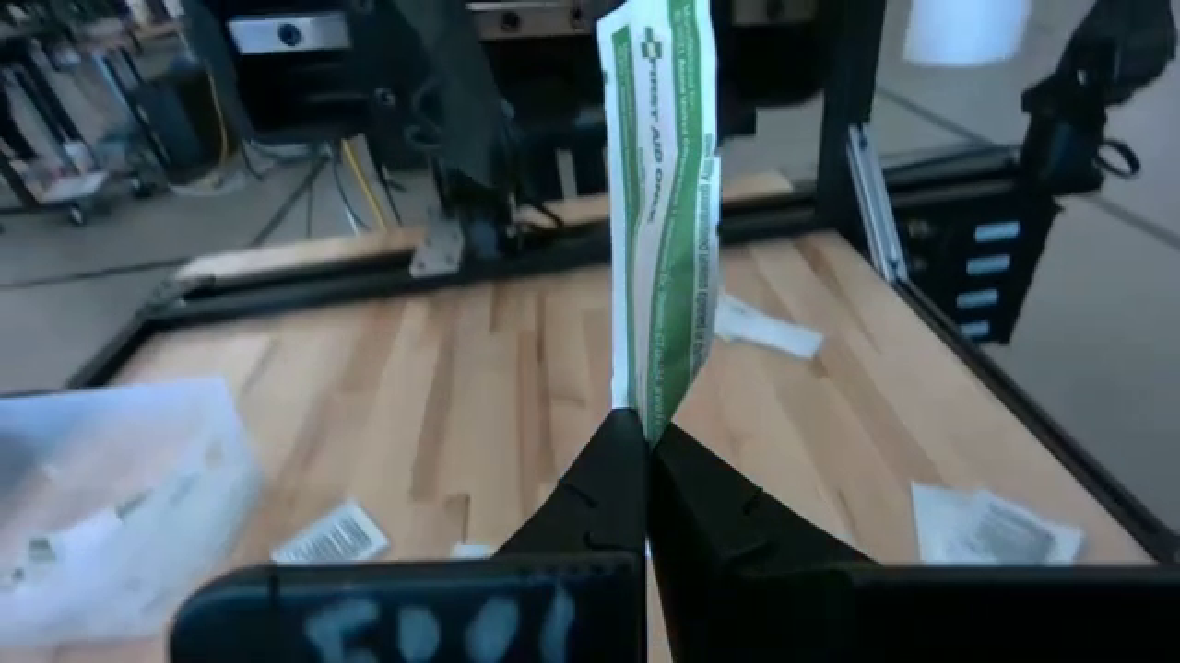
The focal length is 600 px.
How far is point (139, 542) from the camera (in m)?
0.367
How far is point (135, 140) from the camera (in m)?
3.725
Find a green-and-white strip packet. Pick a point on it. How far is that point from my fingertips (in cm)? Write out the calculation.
Where the fingertips would meet: pixel (650, 440), depth ≈ 11.0 cm
Green-and-white strip packet: pixel (657, 52), depth ≈ 8.6 cm
Ahead = object depth − fingertip depth = 8.6 − 11.0 = -2.4 cm
Right of the fingertips ≈ -0.1 cm
Down from the fingertips ≈ -6.0 cm
Distance = √(ahead² + right² + down²) = √((-2.4)² + (-0.1)² + (-6.0)²) = 6.5 cm
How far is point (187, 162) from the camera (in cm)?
382.9
